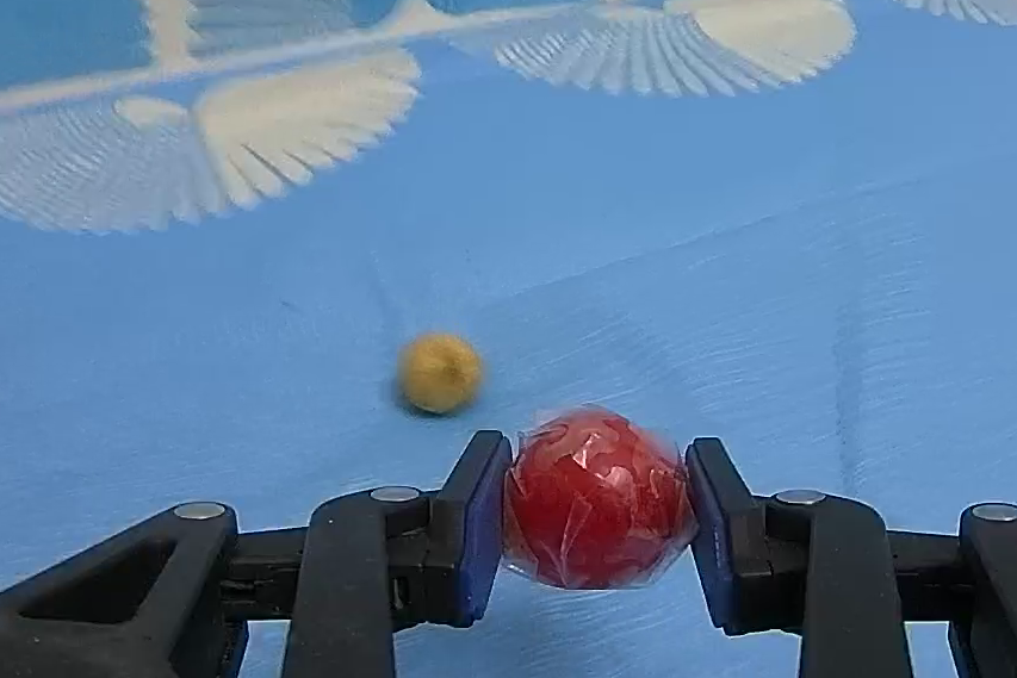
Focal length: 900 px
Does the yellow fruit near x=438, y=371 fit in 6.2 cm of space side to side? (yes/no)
yes

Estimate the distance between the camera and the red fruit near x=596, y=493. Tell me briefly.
Close to 12.6 cm.

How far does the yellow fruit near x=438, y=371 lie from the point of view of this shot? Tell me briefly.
About 27.2 cm.

